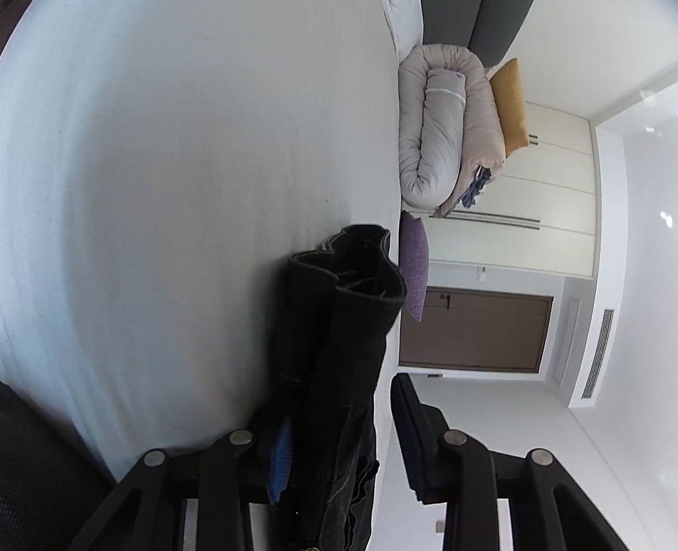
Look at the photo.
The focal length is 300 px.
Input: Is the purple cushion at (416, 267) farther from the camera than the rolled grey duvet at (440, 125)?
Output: Yep.
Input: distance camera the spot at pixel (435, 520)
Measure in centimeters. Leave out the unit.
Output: 127.4
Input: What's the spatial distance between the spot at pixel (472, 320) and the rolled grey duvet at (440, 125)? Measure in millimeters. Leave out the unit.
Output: 2840
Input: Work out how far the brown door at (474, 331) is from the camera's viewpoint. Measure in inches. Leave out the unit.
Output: 128.3
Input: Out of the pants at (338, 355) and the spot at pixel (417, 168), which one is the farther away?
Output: spot at pixel (417, 168)
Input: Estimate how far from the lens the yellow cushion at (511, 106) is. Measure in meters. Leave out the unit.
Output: 0.880
